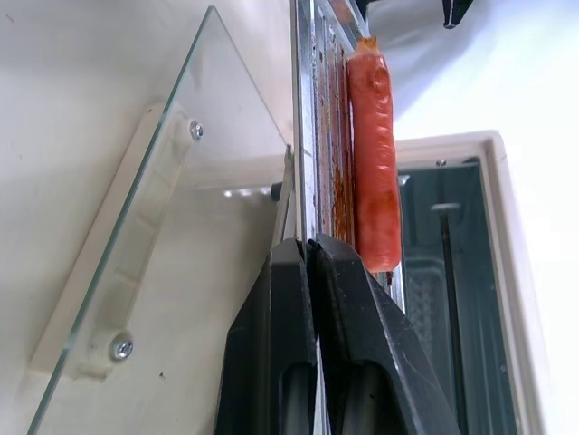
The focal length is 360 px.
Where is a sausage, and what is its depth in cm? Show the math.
Pixel: (378, 231)
Edges: (354, 156), (395, 154)
Size in pixels = sqrt((395 - 354)^2 + (156 - 154)^2) = 41 px
True size ≈ 1.6 cm
Depth = focal length * true size / size in pixels = 360 * 1.6 / 41 = 14.0 cm
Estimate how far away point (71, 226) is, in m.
0.15
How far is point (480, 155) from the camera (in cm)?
24.0
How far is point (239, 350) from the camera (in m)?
0.06
